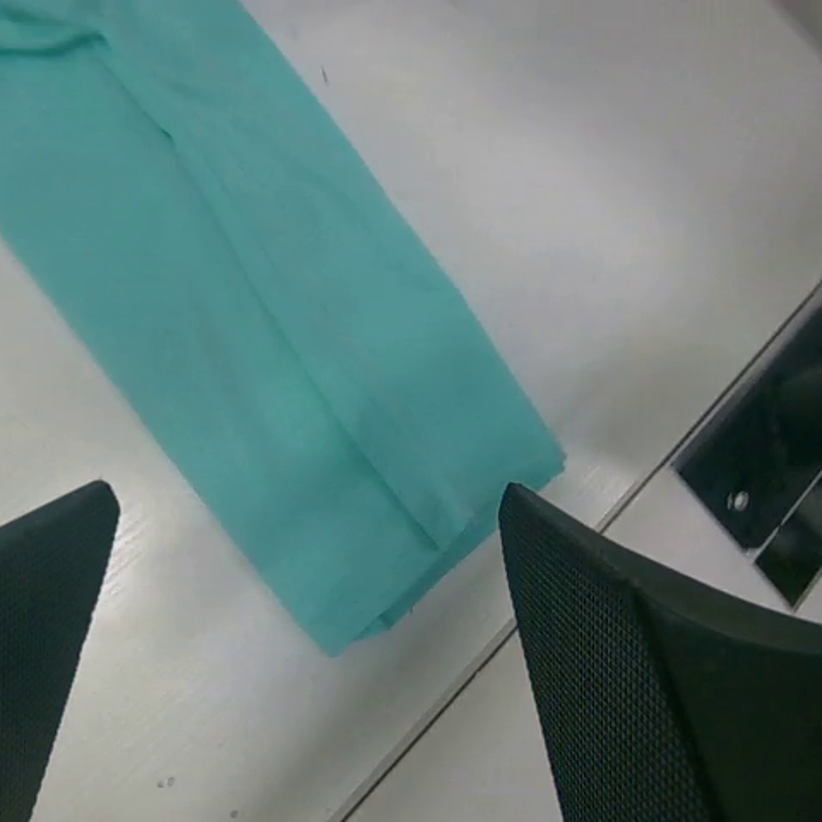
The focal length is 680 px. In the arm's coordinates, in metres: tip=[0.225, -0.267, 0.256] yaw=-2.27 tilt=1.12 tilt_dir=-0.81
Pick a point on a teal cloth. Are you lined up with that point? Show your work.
Teal cloth: pixel (142, 146)
Where the gripper would land if lowered vertically: (232, 538)
Offset right in the image ≈ -0.063 m
Offset up in the image ≈ 0.229 m
Image right, in the arm's axes = (cos(yaw), sin(yaw)) = (cos(-2.27), sin(-2.27)) = (-0.644, -0.765)
Image up, in the arm's axes = (-sin(yaw), cos(yaw)) = (0.765, -0.644)
Move = offset right × image right + offset up × image up = -0.063 × (-0.644, -0.765) + 0.229 × (0.765, -0.644) = (0.216, -0.099) m
Target = tip + move = (0.225, -0.267) + (0.216, -0.099) = (0.441, -0.366) m
Length of the move = √(0.216² + (-0.099)²) = 0.238 m
Lined up (within 0.02 m)? 0.238 ≥ 0.02, so no
